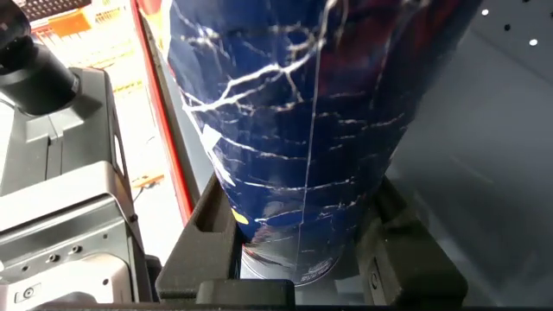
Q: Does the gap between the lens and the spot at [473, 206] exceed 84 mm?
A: yes
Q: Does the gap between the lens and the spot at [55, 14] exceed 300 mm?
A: yes
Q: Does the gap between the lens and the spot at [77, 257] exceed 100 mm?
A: yes
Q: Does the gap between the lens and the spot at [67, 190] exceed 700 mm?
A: no
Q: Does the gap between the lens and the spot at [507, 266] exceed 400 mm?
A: no
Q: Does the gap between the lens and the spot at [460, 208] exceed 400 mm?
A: no
